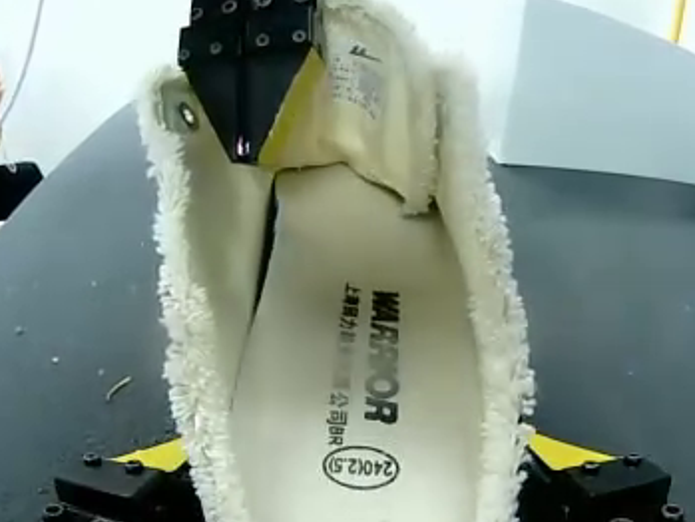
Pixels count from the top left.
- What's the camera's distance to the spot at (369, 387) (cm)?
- 10.4 cm
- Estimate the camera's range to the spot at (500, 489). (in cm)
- 6.2 cm
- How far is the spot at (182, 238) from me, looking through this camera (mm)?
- 91 mm
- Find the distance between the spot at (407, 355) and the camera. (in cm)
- 11.2 cm
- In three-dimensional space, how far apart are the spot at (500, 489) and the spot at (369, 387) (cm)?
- 4.7 cm
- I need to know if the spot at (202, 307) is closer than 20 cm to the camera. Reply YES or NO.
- YES
